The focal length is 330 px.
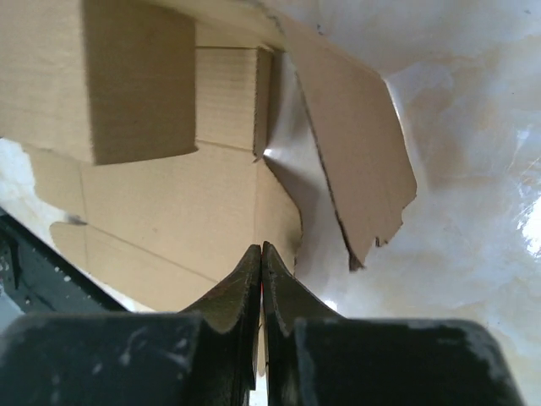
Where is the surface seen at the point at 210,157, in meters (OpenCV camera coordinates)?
(-0.034, -0.027, 0.188)

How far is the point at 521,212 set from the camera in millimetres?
121

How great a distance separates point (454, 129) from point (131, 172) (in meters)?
0.196

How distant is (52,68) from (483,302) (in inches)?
6.97

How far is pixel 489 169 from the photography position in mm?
122

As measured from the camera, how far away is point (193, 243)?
217 millimetres

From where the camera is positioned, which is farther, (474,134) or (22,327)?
(474,134)

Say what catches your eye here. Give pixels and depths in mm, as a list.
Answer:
- panel (136, 76): 104 mm
- sheet (161, 204): 222 mm

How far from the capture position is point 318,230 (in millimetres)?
168

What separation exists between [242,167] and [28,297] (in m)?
0.375

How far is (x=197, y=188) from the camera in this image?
200 mm

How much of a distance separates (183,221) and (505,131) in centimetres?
17.5

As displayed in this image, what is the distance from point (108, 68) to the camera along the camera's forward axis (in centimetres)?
9.6

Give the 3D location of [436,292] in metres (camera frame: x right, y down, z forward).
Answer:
(0.074, 0.038, 0.146)

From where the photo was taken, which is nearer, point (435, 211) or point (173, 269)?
point (435, 211)

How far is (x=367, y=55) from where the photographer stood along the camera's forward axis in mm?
133

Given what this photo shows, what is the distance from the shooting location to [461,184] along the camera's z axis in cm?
12.9

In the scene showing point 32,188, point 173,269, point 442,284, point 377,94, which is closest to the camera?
point 377,94
